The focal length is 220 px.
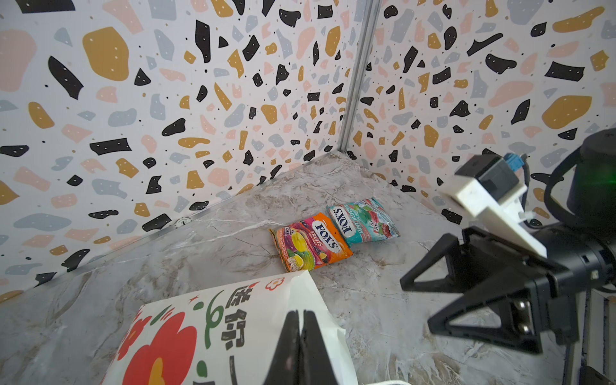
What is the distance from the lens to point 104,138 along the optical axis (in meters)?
0.370

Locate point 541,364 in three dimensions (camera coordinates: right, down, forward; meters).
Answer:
(0.430, 0.270, 0.386)

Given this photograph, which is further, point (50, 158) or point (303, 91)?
point (303, 91)

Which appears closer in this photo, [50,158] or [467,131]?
[50,158]

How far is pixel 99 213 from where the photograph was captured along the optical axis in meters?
0.425

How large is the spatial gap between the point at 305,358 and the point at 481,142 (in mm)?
699

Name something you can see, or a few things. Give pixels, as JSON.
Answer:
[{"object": "bag", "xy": [206, 333]}]

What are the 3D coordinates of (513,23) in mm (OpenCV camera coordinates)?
(438, -352, 449)

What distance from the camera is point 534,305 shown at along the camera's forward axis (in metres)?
0.162

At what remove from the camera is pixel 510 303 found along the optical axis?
17.3 centimetres

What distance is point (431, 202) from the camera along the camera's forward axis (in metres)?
0.705

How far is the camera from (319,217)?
0.560 meters

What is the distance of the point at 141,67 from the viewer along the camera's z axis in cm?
35.6

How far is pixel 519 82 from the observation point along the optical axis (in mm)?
472

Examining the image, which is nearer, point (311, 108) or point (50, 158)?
point (50, 158)

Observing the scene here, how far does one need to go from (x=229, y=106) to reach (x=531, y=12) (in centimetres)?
64.3

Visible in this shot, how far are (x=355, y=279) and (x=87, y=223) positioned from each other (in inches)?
21.71

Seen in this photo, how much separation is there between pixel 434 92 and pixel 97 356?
0.890 m
